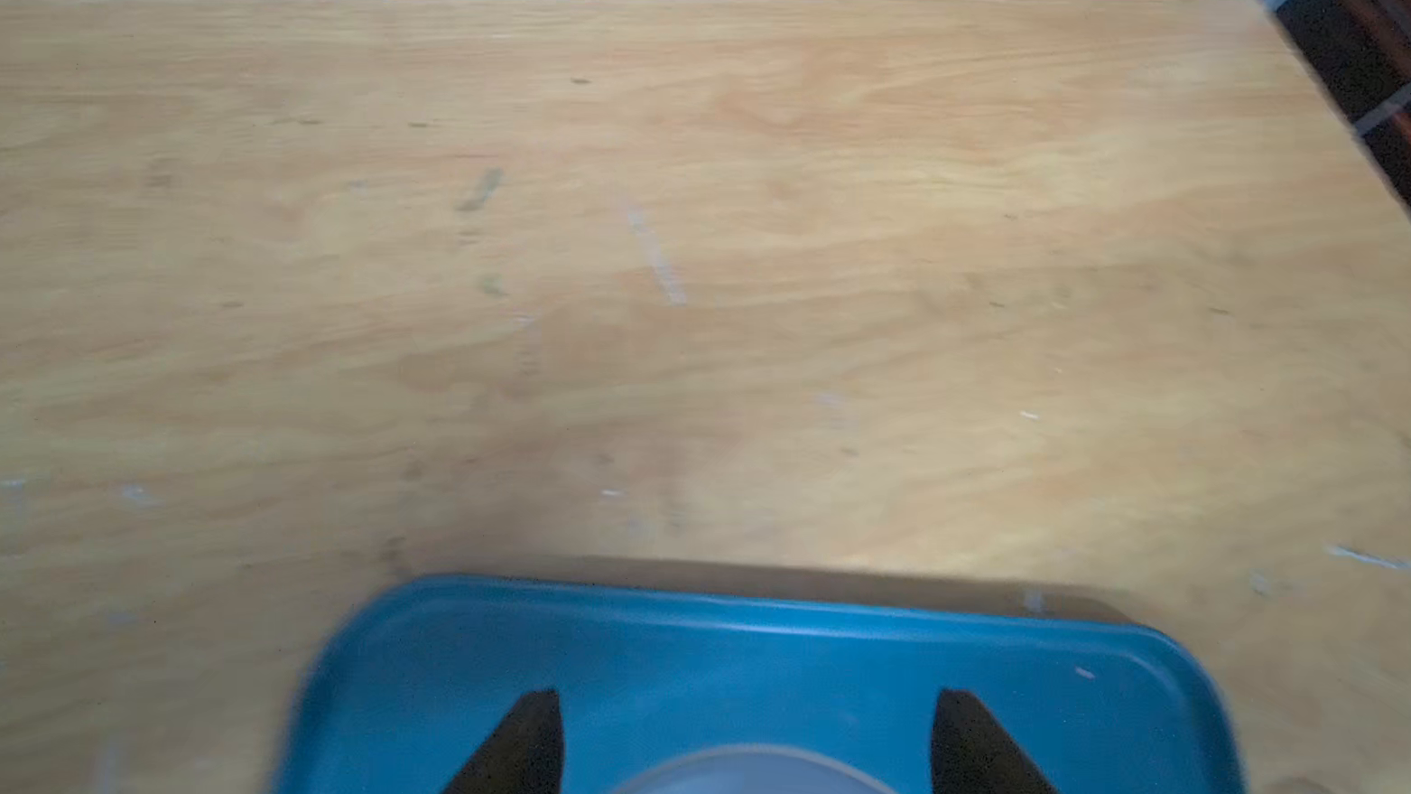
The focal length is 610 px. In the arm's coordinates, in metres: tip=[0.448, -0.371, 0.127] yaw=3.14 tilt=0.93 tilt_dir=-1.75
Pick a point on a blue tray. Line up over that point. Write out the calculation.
Blue tray: pixel (675, 676)
Where the gripper would land: (655, 706)
Error right in the image: about 0.006 m
Error up in the image: about 0.008 m
Image right, in the arm's axes = (cos(yaw), sin(yaw)) = (cos(3.14), sin(3.14)) = (-1.000, 0.002)
Image up, in the arm's axes = (-sin(yaw), cos(yaw)) = (-0.002, -1.000)
Move = error right * image right + error up * image up = 0.006 * (-1.000, 0.002) + 0.008 * (-0.002, -1.000) = (-0.006, -0.008) m
Goal = tip + move = (0.448, -0.371) + (-0.006, -0.008) = (0.442, -0.379) m
Distance to move = sqrt((-0.006)^2 + (-0.008)^2) = 0.010 m
Lined up before moving (within 0.02 m)? 0.010 < 0.02, so yes
